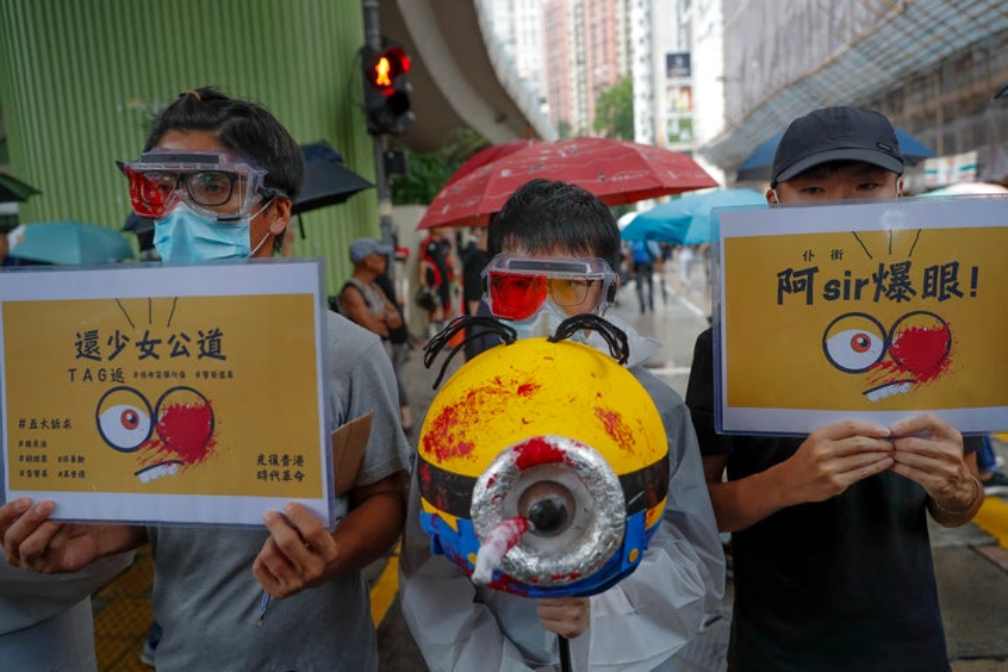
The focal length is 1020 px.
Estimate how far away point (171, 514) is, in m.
1.306
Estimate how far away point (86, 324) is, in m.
1.316
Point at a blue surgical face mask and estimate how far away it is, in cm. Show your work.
Pixel: (202, 237)
Endpoints: (154, 235), (265, 240)
Size in the image = sqrt((265 - 154)^2 + (240 - 235)^2) = 111 px
Physical size: about 16.1 cm
Distance from the camera = focal length * physical size / size in the image = 1020 * 16.1 / 111 = 147.9 cm
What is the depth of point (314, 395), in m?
1.259
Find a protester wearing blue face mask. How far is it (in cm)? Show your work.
Pixel: (213, 181)
Endpoints: (168, 109), (259, 255)
Size in the image = sqrt((259 - 168)^2 + (255 - 109)^2) = 172 px
Physical size: about 25.4 cm
Distance from the camera = focal length * physical size / size in the image = 1020 * 25.4 / 172 = 150.6 cm
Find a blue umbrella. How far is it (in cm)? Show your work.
Pixel: (769, 150)
Endpoints: (739, 164), (933, 150)
Size in the image = sqrt((933 - 739)^2 + (164 - 150)^2) = 195 px
Physical size: about 80.0 cm
Distance from the camera = focal length * physical size / size in the image = 1020 * 80.0 / 195 = 418.5 cm
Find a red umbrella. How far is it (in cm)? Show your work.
Pixel: (569, 165)
Endpoints: (434, 196), (692, 160)
Size in the image = sqrt((692 - 434)^2 + (196 - 160)^2) = 260 px
Physical size: about 86.6 cm
Distance from the camera = focal length * physical size / size in the image = 1020 * 86.6 / 260 = 339.7 cm
